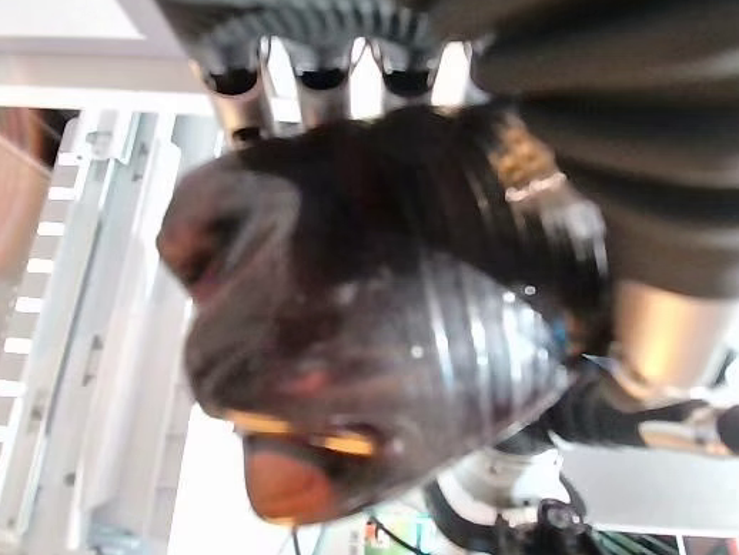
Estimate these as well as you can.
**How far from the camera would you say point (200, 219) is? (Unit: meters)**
0.09

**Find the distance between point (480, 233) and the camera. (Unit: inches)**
3

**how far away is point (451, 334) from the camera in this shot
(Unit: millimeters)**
85

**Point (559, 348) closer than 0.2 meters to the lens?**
Yep

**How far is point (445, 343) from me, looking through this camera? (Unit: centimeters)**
8

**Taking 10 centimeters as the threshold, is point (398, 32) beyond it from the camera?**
Nope

